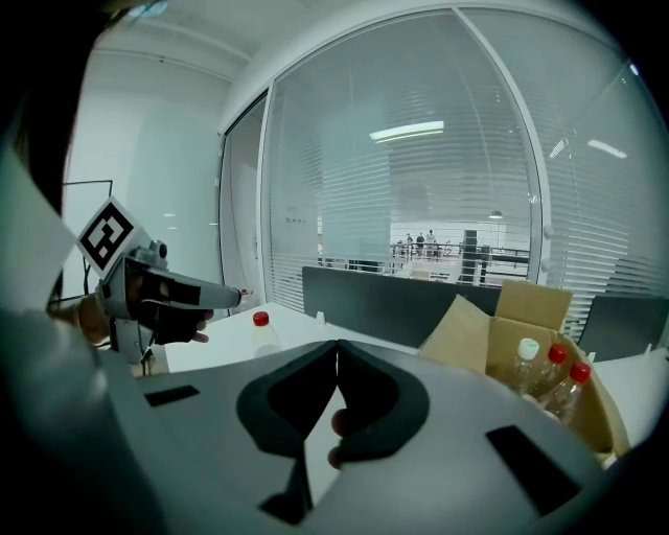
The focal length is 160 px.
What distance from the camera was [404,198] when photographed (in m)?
0.503

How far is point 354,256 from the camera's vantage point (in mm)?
642

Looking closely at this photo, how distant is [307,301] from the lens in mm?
710

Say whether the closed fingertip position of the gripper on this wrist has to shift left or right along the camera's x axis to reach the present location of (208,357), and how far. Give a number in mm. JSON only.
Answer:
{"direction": "left", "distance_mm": 422}

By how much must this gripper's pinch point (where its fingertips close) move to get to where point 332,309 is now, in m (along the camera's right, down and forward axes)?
(-0.006, 0.146, 0.531)

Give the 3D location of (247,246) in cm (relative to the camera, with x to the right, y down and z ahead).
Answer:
(-119.6, -21.6, 195.3)

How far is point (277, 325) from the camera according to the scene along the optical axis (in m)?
0.643

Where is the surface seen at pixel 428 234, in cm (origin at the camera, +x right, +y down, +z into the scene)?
(30.6, -9.2, 47.7)

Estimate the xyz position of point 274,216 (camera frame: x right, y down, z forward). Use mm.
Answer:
(-363, -267, 874)

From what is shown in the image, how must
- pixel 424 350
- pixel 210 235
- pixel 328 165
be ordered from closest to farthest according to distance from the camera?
pixel 424 350 < pixel 328 165 < pixel 210 235

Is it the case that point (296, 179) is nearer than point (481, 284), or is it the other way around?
point (481, 284)

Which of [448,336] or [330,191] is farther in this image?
[330,191]

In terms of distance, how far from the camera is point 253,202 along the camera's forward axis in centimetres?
198.0

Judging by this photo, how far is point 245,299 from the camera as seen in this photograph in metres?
1.831

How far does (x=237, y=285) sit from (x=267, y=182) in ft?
5.006

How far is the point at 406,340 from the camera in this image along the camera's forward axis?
488 millimetres

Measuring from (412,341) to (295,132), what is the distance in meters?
1.120

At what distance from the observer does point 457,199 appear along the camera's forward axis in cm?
40.4

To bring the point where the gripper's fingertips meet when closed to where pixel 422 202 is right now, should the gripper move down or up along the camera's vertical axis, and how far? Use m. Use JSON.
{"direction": "up", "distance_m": 0.253}

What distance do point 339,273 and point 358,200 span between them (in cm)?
29.9

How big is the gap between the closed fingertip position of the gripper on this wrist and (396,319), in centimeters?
46.8

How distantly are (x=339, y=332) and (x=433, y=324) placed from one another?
0.348 meters

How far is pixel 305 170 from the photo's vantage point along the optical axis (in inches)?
27.79

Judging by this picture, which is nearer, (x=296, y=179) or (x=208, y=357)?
(x=208, y=357)

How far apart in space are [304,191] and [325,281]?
44.9 cm

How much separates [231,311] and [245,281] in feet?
1.482

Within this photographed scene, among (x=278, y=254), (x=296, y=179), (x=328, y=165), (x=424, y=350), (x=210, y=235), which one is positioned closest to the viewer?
(x=424, y=350)
